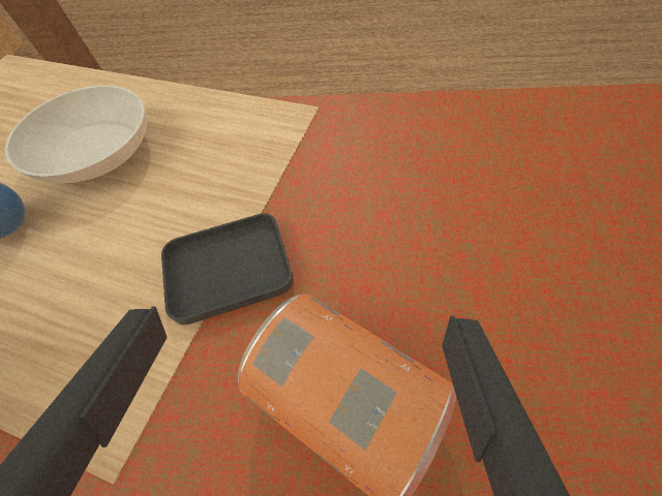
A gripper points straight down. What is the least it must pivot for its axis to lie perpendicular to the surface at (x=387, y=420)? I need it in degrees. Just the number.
8

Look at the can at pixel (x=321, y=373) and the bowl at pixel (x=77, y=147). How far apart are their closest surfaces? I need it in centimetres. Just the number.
24.7

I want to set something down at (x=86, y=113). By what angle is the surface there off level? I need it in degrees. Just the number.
42

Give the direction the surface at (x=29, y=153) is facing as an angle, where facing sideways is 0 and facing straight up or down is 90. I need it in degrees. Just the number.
40

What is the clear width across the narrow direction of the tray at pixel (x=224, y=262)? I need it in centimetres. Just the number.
7.5

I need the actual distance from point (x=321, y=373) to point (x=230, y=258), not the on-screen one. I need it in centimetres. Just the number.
15.8

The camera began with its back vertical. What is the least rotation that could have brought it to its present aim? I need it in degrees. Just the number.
58

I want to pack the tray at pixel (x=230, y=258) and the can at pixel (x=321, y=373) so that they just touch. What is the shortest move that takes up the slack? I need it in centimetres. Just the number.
3.2

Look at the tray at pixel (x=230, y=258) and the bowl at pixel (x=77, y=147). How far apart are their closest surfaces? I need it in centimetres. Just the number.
11.0

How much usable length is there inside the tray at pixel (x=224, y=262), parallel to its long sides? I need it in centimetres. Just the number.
9.8

